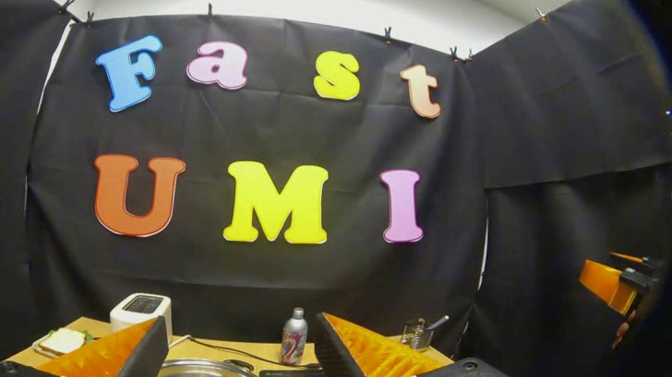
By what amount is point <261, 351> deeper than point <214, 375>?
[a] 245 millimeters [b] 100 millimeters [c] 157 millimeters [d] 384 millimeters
a

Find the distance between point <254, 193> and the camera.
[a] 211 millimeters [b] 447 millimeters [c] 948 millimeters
c

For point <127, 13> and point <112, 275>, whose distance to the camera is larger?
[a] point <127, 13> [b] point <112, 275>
a

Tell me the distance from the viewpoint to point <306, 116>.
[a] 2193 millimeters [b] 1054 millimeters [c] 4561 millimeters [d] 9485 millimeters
b

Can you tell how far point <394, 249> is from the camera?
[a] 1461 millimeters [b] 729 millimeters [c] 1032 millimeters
c

